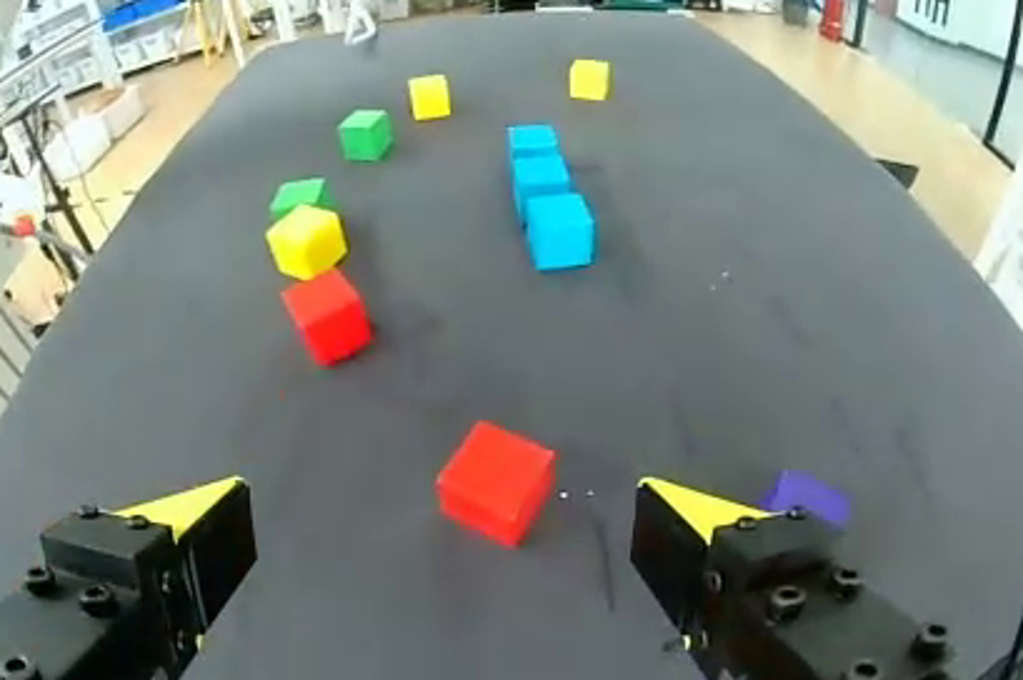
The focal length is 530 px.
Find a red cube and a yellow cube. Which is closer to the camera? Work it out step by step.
Red cube: pixel (326, 308), depth ≈ 23.6 cm
Yellow cube: pixel (308, 238), depth ≈ 28.1 cm
Depths: 23.6 < 28.1
Closer: red cube
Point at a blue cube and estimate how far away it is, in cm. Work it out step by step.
Position in the image: (559, 221)
Opposite edges: (560, 196), (560, 268)
Span in pixels = 268 − 196 = 72 px
Physical span ≈ 3.9 cm
Depth = focal length × physical span ÷ span in pixels = 530 × 3.9 ÷ 72 = 28.7 cm
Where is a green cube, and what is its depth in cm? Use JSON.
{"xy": [363, 131], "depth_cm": 38.3}
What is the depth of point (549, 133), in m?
0.345
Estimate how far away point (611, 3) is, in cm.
341.8
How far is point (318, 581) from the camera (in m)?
0.173
